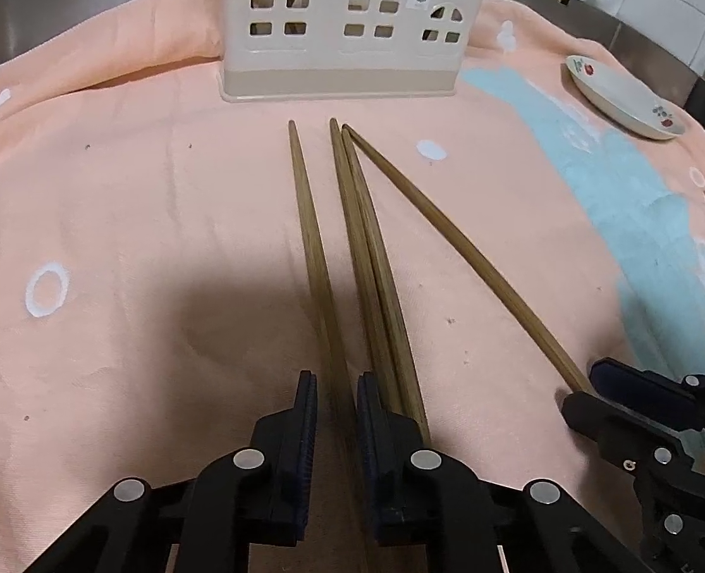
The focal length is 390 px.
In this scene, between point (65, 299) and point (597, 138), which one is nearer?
point (65, 299)

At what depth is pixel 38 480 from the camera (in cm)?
8.8

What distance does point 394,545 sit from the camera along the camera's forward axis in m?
0.07

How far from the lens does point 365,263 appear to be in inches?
6.53

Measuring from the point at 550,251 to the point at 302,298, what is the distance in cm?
13.8

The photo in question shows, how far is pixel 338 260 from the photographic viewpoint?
0.546 feet

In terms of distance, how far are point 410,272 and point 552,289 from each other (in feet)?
0.25

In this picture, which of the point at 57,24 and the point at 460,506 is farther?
the point at 57,24

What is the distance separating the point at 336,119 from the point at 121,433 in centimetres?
21.6

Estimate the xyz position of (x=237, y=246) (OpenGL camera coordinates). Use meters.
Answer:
(-0.049, 0.017, -0.162)

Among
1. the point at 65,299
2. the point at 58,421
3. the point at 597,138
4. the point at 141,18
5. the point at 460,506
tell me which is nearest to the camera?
the point at 460,506

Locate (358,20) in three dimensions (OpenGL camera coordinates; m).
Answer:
(0.006, 0.175, -0.213)

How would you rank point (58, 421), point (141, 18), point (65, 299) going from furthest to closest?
point (141, 18) → point (65, 299) → point (58, 421)

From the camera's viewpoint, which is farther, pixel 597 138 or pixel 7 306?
pixel 597 138

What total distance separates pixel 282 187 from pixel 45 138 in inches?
7.08

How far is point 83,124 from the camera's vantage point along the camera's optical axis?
200mm

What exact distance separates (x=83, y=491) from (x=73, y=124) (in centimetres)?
23.1

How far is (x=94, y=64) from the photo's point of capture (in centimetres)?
21.4

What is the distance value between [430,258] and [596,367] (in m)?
0.09

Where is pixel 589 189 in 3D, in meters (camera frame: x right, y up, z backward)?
(0.178, 0.072, -0.246)

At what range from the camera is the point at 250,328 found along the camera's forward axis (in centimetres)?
14.0

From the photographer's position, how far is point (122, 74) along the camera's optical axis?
233 mm

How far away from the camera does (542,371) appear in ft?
0.49
